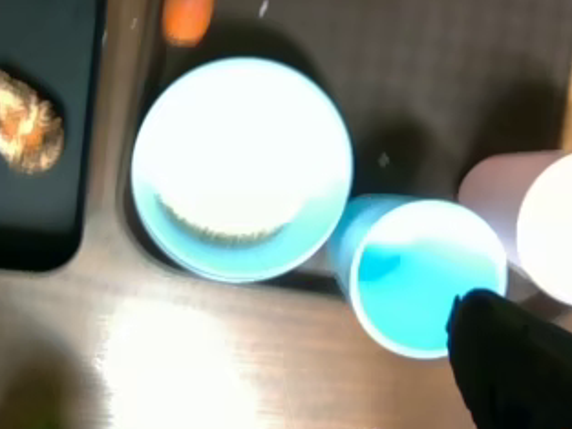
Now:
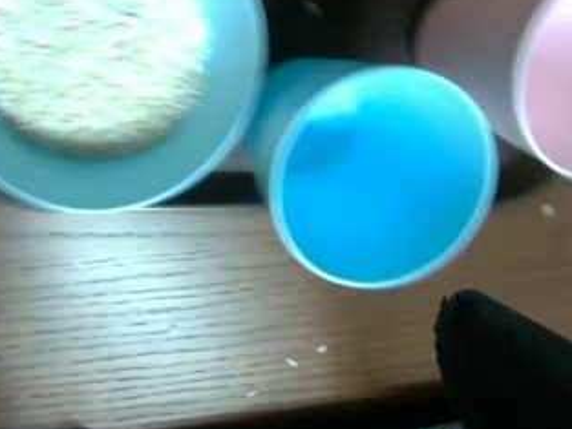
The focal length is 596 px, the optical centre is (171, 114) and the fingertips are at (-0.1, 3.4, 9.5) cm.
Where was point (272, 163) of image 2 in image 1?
[353, 259]
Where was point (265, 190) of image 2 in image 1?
[344, 276]
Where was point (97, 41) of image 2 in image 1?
[237, 166]
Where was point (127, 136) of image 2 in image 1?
[244, 233]
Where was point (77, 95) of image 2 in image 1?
[217, 201]
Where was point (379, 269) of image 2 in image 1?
[424, 345]
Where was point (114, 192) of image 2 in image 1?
[232, 268]
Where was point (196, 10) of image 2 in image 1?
[305, 152]
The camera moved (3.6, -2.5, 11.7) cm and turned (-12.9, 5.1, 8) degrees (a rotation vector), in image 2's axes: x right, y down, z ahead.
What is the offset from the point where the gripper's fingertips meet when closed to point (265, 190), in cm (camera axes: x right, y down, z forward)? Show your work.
In image 1: (344, 276)
Lens distortion: small
Without the rotation = (344, 276) rotated by (12.9, -5.1, -8) degrees = (294, 116)
Shift in y = 116 - 190 = -74 px
Pixels from centre = 116 - 114 = 2 px
Depth = (focal length * move down - pixels from centre * move ahead) / shift = (596 * (-2.5) - 2 * 11.7) / (-74) = (-1490 - 23.4) / (-74) = -1513.4 / (-74) = 20.5 cm
Right of the camera = (x - centre x) * depth / focal length = (265 - 171) * 20.5 / 596 = 3.2 cm
Down from the camera = (y - centre y) * depth / focal length = (190 - 114) * 20.5 / 596 = 2.6 cm
From the fingertips = (right, down, depth) - fingertips = (3.2, 2.6, 20.5) - (-0.1, 3.4, 9.5) = (3.3, -0.8, 11.0) cm
Between the fingers? no
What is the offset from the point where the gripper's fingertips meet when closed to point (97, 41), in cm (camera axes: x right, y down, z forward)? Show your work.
In image 1: (237, 166)
Lens distortion: small
Without the rotation = (237, 166) rotated by (12.9, -5.1, -8) degrees = (181, 26)
Shift in x = 181 - 97 = 84 px
Pixels from centre = 181 - 171 = 10 px
Depth = (focal length * move right - pixels from centre * move ahead) / shift = (596 * 3.6 - 10 * 11.7) / 84 = (2145.6 - 117) / 84 = 2028.6 / 84 = 24.1 cm
Right of the camera = (x - centre x) * depth / focal length = (97 - 171) * 24.1 / 596 = -3.0 cm
Down from the camera = (y - centre y) * depth / focal length = (41 - 114) * 24.1 / 596 = -3.0 cm
From the fingertips = (right, down, depth) - fingertips = (-3.0, -3.0, 24.1) - (-0.1, 3.4, 9.5) = (-2.9, -6.4, 14.6) cm
Between the fingers? no
